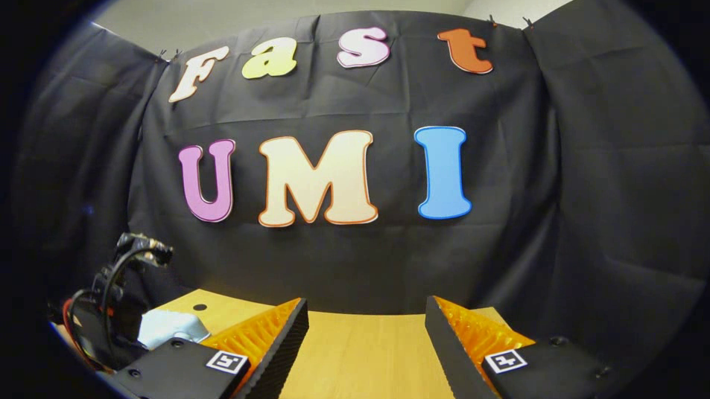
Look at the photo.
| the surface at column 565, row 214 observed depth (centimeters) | 61.0 |
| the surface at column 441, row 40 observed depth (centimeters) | 72.4 |
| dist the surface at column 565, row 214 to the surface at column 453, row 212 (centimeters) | 45.4 |
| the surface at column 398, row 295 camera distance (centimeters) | 74.3 |
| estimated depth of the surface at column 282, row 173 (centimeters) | 76.1 |
